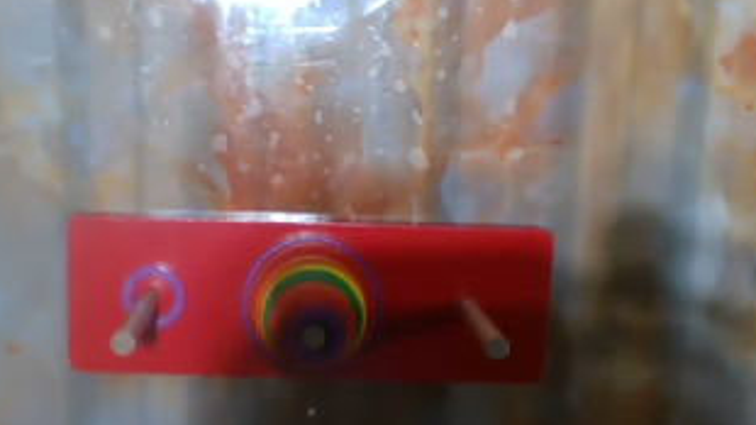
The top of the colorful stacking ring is 2.8 in above the table.
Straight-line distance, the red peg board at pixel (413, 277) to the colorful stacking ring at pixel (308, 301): 2.5 in.
